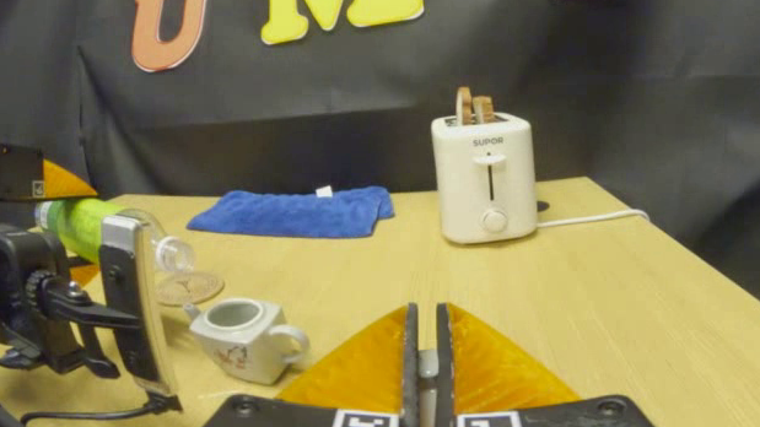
<question>Cutting the photo along a vertical line between the white teapot and the white toaster, which half, left or right, would the white teapot end up in?</question>
<answer>left</answer>
<question>For someone standing across from the camera and looking straight back at it, is the white teapot to the left or right of the white toaster?</question>
<answer>right</answer>
<question>If a depth image from this camera shows near things brighter, would the white toaster appear darker than the white teapot?</question>
<answer>yes</answer>
